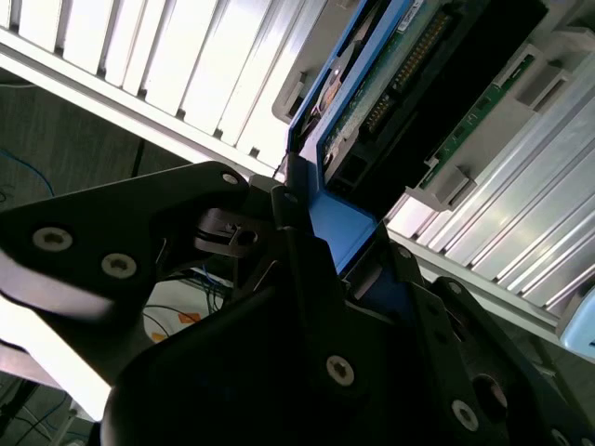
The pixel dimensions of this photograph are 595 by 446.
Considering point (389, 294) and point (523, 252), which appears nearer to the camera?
point (389, 294)

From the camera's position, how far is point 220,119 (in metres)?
0.357

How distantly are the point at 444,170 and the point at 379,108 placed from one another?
268 millimetres

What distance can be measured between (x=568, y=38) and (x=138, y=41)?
1.166ft

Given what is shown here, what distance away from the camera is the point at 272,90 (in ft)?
1.111

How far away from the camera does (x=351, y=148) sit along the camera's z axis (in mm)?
121

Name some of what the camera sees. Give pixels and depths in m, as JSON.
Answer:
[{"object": "disk", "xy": [390, 103], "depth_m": 0.114}]

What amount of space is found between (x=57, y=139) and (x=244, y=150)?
1.188 m

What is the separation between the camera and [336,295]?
8.2 centimetres

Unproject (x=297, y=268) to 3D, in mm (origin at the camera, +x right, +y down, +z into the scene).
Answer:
(0, 11, 84)

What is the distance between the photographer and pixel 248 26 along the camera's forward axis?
0.313 metres

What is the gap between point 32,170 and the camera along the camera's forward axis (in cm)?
132.0

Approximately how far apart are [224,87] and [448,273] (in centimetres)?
32.1

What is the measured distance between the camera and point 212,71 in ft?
1.095

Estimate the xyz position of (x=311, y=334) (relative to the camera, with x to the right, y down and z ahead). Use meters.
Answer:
(0.003, 0.022, 0.070)

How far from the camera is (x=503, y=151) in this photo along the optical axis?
35.3 centimetres

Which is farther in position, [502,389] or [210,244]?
[210,244]

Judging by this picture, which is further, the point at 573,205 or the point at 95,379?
the point at 573,205
